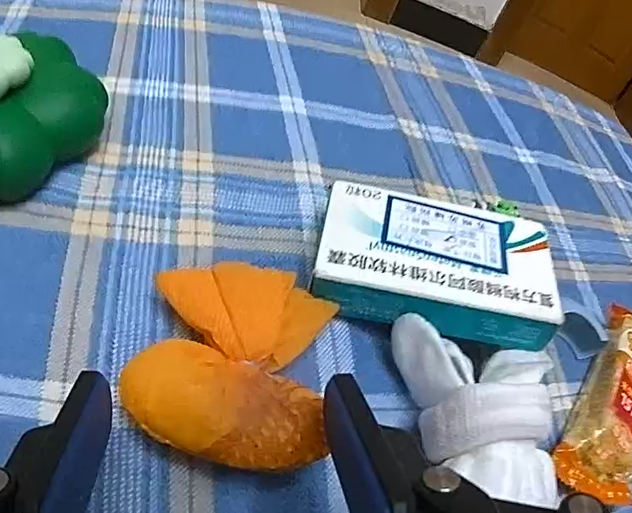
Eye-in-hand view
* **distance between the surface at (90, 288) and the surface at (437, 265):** 115 millimeters.
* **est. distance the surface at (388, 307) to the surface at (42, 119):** 139 millimeters.
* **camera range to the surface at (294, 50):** 276 millimeters.
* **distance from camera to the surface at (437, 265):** 168 millimeters.
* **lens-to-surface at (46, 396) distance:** 127 millimeters.
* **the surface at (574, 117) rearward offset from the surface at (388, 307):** 198 millimeters.
